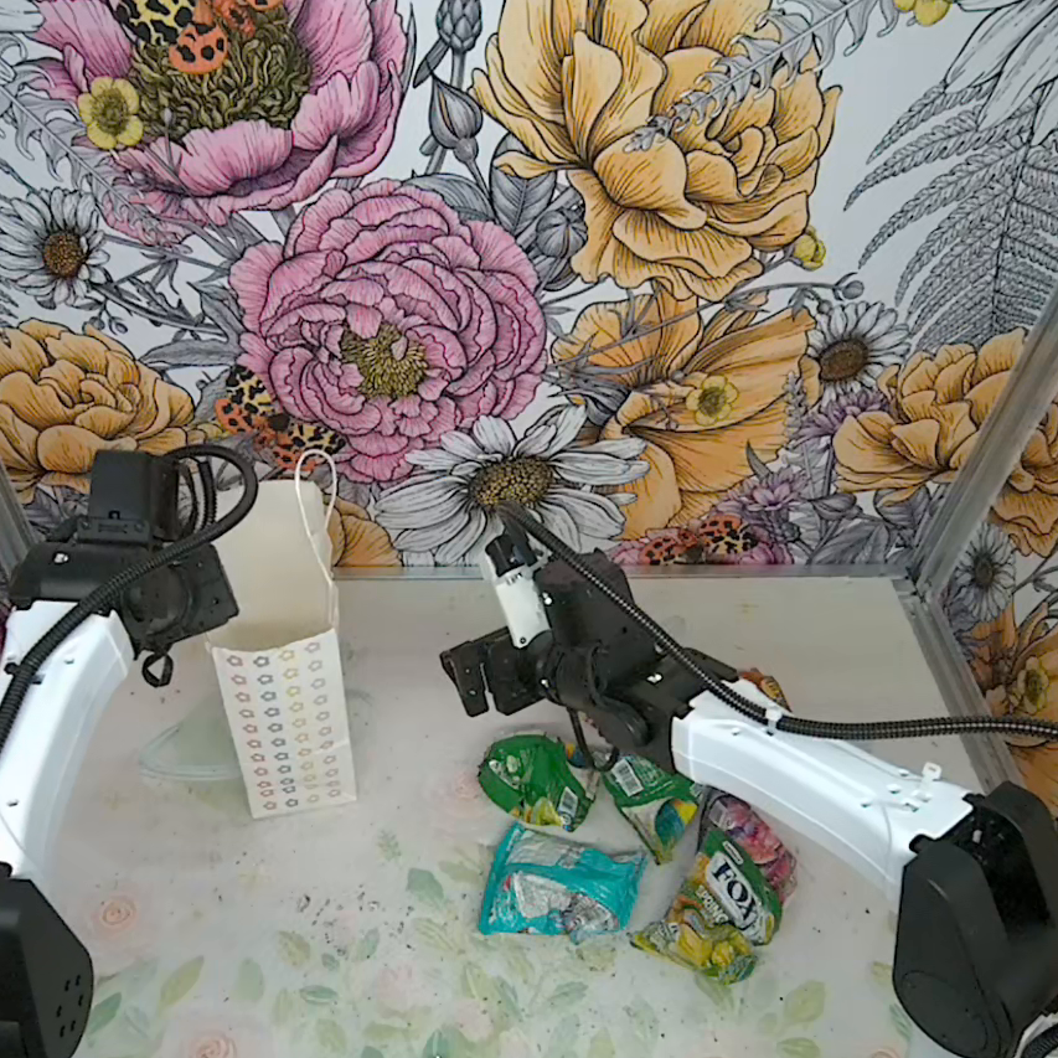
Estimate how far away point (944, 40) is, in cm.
80.9
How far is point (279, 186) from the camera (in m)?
0.902
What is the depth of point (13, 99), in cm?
84.2
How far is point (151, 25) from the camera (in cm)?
80.1
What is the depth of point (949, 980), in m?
0.495
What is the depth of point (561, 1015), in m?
0.877
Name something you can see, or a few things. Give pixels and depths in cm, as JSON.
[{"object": "yellow green snack bag", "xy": [739, 881], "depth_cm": 85.0}, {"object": "teal snack packet", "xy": [538, 883], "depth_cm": 90.0}, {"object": "round green snack packet", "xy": [527, 774], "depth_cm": 97.1}]
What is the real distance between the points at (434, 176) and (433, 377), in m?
0.213
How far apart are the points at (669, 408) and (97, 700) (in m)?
0.771
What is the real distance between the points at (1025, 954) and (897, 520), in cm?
84.1
